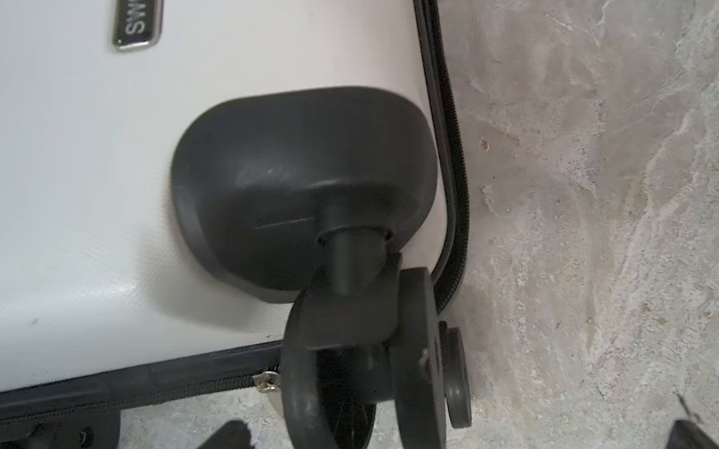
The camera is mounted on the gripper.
### Is the spot at pixel (297,322) further back in the scene than the spot at pixel (476,435)?
no

### How much larger is the depth of the spot at pixel (622,186) than that of the spot at pixel (104,98)? (Unit: centimeters) Tell me briefly.
Close to 15.5 cm.

### Along the viewing direction, how far away is the spot at pixel (512,288)? (Unit: centimeters) Answer in a sentence.
I'd say 32.8 cm.

### From this vantage point, how far off is the spot at pixel (617,46)? (Unit: centimeters) Tell me briefly.
About 34.5 cm.

### Is the spot at pixel (528,331) at less than 60 cm from the camera?
yes

